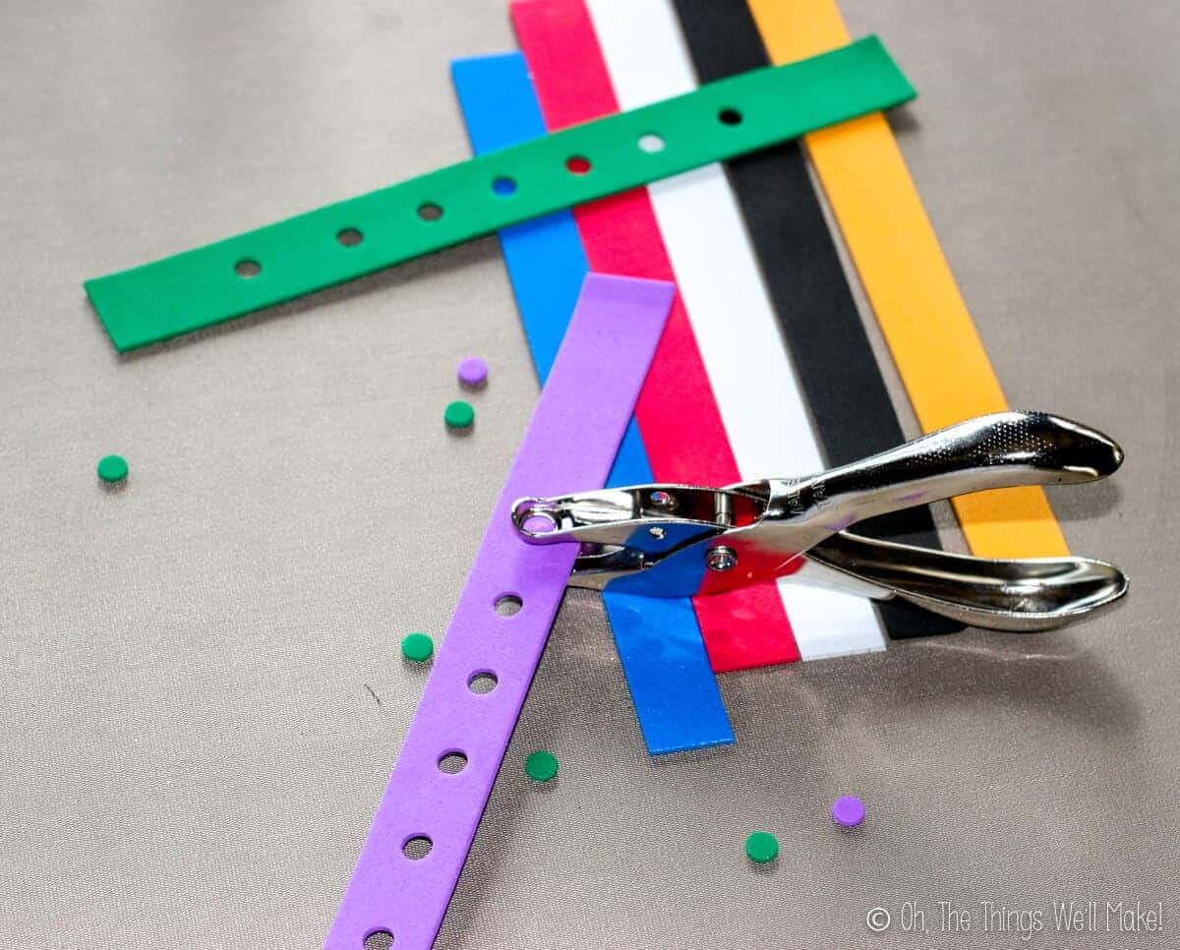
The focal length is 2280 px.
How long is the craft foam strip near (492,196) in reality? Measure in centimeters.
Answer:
19.5 cm
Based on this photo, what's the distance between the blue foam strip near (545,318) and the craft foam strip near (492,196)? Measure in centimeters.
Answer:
3.8 cm
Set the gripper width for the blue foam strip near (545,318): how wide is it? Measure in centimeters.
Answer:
2.2 cm
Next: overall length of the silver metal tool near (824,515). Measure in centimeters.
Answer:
12.3 cm
